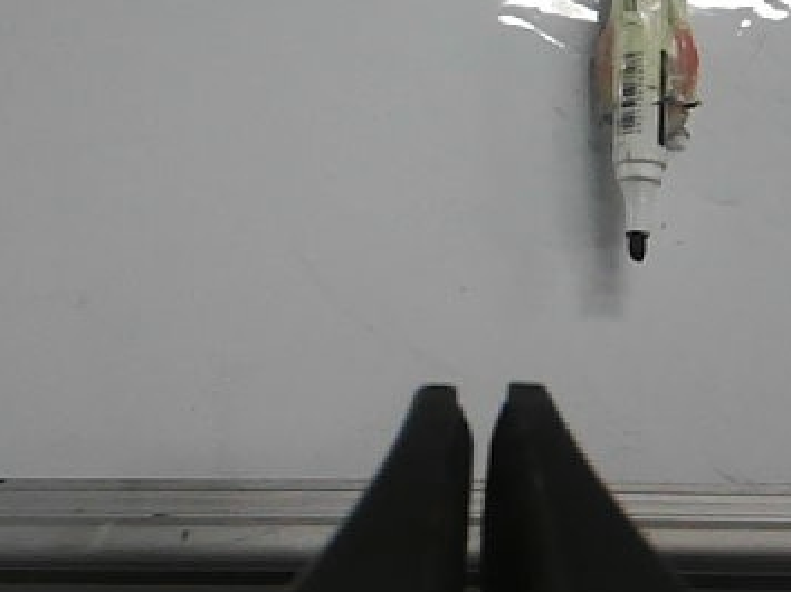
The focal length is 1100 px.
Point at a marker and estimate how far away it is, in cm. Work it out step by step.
Pixel: (646, 61)
Edges: (602, 32), (691, 32)
Size in the image = 691 - 602 = 89 px
True size ~ 2.5 cm
Distance from the camera = focal length * true size / size in the image = 1100 * 2.5 / 89 = 30.9 cm
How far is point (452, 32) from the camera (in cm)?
32.9
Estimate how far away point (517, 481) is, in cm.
9.2
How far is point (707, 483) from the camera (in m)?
0.294
